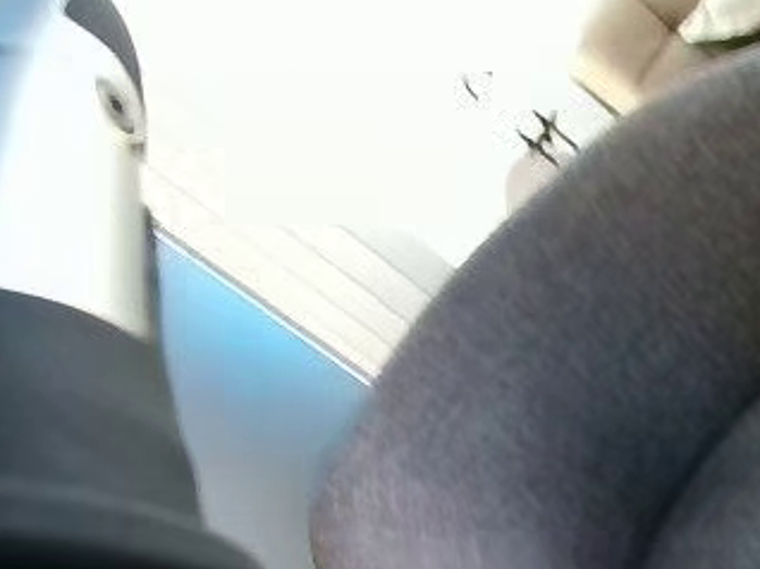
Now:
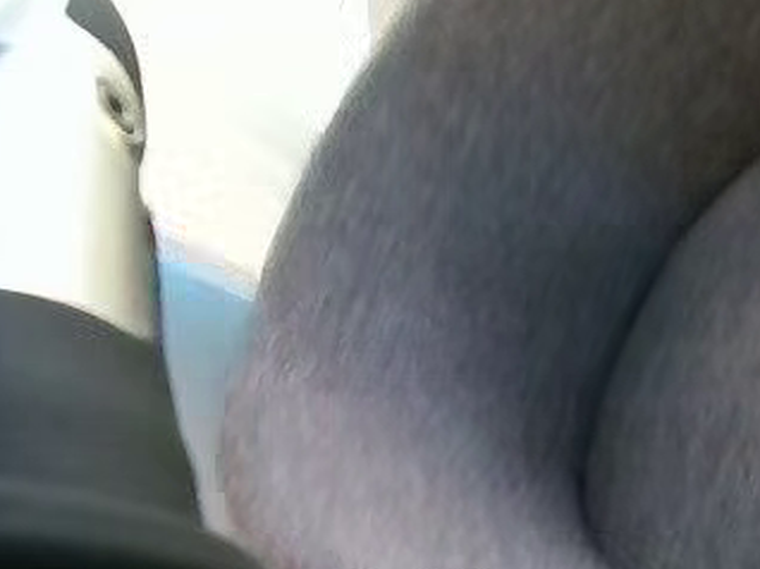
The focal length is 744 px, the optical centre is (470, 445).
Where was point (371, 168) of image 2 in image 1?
[488, 305]
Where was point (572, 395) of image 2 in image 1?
[627, 525]
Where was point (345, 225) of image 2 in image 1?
[457, 346]
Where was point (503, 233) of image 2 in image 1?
[589, 374]
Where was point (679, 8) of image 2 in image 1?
out of view
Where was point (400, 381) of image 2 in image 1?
[477, 481]
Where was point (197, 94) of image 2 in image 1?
[347, 224]
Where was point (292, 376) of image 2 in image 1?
[388, 458]
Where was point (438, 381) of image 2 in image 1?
[510, 488]
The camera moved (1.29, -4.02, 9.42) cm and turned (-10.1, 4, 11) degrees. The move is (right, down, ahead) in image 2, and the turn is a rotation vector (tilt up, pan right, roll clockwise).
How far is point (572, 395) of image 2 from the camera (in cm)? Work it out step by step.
Match in image 1: (627, 525)
Lens distortion: small
Without the rotation = (627, 525) rotated by (10.1, -4, -11) degrees = (573, 368)
Shift in y = 368 - 395 = -27 px
Pixels from centre = 368 - 445 = -77 px
Depth = (focal length × move down - pixels from centre × move ahead) / shift = (744 × (-4.02) - (-77) × 9.42) / (-27) = (-2990.88 - (-725.34)) / (-27) = -2265.54 / (-27) = 83.9 cm
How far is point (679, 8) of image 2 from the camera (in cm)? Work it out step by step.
Match in image 1: out of view, so can't triangulate
Depth ≈ 65.3 cm
